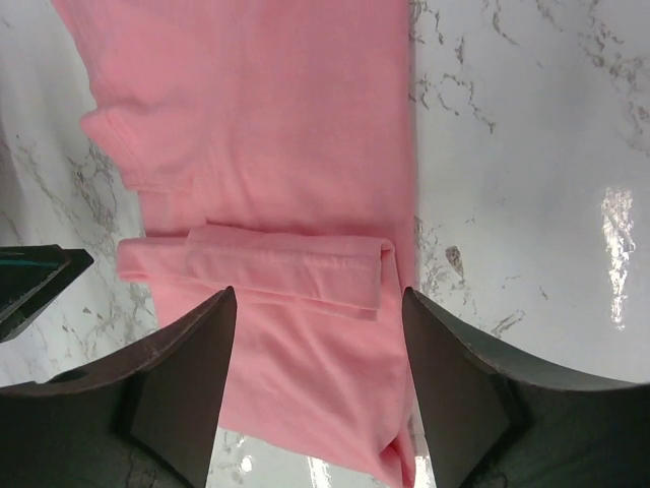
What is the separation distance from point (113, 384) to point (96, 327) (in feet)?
1.228

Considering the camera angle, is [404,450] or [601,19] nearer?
[601,19]

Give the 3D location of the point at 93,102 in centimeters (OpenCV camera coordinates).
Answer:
(-16.7, -10.4, 28.7)

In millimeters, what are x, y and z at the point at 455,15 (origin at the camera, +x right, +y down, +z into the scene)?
(54, -94, 161)

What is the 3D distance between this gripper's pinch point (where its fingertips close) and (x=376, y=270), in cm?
4.3

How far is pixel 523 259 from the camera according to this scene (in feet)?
0.579

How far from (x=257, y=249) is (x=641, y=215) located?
0.560 ft

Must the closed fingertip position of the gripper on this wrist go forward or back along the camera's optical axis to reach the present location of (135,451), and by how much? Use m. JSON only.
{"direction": "back", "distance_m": 0.078}

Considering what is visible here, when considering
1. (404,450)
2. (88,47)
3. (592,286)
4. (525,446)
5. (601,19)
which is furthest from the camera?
(88,47)

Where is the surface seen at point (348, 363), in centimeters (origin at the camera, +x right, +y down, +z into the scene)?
(1.5, 6.8, 22.9)

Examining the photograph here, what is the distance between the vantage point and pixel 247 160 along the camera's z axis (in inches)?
9.06

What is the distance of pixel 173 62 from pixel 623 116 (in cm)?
23.0

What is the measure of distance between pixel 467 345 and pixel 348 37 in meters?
0.153

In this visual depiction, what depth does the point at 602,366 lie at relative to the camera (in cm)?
17.4

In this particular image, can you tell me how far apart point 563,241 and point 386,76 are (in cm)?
10.5

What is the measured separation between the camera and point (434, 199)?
18.8cm

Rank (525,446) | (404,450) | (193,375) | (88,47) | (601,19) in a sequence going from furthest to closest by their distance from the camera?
1. (88,47)
2. (404,450)
3. (601,19)
4. (193,375)
5. (525,446)

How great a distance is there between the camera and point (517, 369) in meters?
0.077

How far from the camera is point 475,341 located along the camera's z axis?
95 millimetres

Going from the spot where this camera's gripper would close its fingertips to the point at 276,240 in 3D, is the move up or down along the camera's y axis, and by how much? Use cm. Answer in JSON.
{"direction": "up", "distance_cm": 2.3}

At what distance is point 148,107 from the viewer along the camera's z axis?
0.251 m

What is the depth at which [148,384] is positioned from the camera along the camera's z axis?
0.076m

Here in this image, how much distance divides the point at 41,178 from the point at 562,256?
40.6 cm

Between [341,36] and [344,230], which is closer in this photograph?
[341,36]

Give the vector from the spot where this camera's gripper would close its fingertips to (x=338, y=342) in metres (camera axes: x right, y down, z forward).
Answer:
(0.011, 0.036, 0.084)

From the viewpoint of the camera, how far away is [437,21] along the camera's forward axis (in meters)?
0.165
